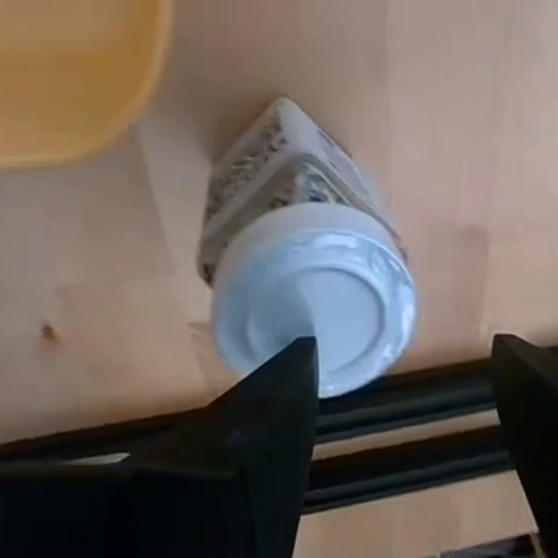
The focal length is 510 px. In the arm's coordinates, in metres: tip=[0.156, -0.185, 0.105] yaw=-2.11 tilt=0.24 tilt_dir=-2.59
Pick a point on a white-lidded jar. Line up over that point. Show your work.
White-lidded jar: at (301, 264)
Going straight down, the gripper lands at: (382, 328)
Gap right in the image ≈ -0.018 m
Gap up in the image ≈ 0.019 m
Image right, in the arm's axes = (cos(yaw), sin(yaw)) = (cos(-2.11), sin(-2.11)) = (-0.513, -0.858)
Image up, in the arm's axes = (-sin(yaw), cos(yaw)) = (0.858, -0.513)
Move = gap right × image right + gap up × image up = -0.018 × (-0.513, -0.858) + 0.019 × (0.858, -0.513) = (0.026, 0.006) m
Target = tip + move = (0.156, -0.185) + (0.026, 0.006) = (0.182, -0.179) m
Distance to move = √(0.026² + 0.006²) = 0.027 m
Lined up before moving (within 0.02 m)? 0.027 ≥ 0.02, so no
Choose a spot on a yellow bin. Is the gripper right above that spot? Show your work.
Yellow bin: at (5, 82)
Going straight down, the gripper lands at: (382, 328)
Gap right in the image ≈ -0.099 m
Gap up in the image ≈ 0.050 m
Image right, in the arm's axes = (cos(yaw), sin(yaw)) = (cos(-2.11), sin(-2.11)) = (-0.513, -0.858)
Image up, in the arm's axes = (-sin(yaw), cos(yaw)) = (0.858, -0.513)
Move = gap right × image right + gap up × image up = -0.099 × (-0.513, -0.858) + 0.050 × (0.858, -0.513) = (0.094, 0.059) m
Target = tip + move = (0.156, -0.185) + (0.094, 0.059) = (0.250, -0.126) m
Distance to move = √(0.094² + 0.059²) = 0.111 m
Lined up (within 0.02 m)? 0.111 ≥ 0.02, so no
